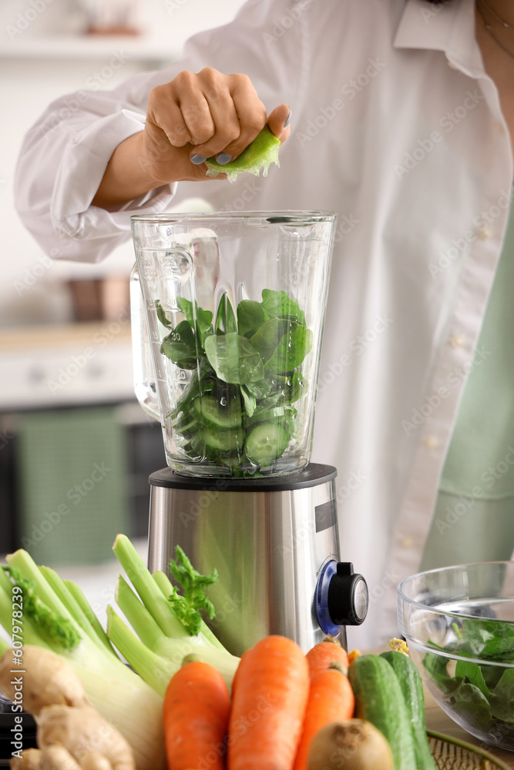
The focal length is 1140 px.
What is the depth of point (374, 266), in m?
1.320
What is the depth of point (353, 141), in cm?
132.5
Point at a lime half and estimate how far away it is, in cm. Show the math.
Pixel: (250, 158)
Edges: (207, 175), (280, 143)
Apparent span = √((280 - 207)² + (175 - 143)²) = 80 px
Actual span ≈ 6.7 cm
Depth = focal length × actual span / apparent span = 1140 × 6.7 / 80 = 95.5 cm
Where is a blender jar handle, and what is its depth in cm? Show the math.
Pixel: (142, 350)
Edges: (135, 264), (152, 416)
Apparent span = √((152 - 135)² + (416 - 264)²) = 153 px
Actual span ≈ 13.3 cm
Depth = focal length × actual span / apparent span = 1140 × 13.3 / 153 = 99.1 cm
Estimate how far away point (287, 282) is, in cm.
95.8
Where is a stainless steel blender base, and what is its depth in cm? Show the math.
Pixel: (251, 547)
Edges: (152, 474), (345, 634)
Apparent span = √((345 - 152)² + (634 - 474)²) = 251 px
Actual span ≈ 20.2 cm
Depth = focal length × actual span / apparent span = 1140 × 20.2 / 251 = 91.7 cm
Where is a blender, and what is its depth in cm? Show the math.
Pixel: (242, 417)
Edges: (211, 214), (273, 633)
Apparent span = √((273 - 211)² + (633 - 214)²) = 424 px
Actual span ≈ 34.5 cm
Depth = focal length × actual span / apparent span = 1140 × 34.5 / 424 = 92.8 cm
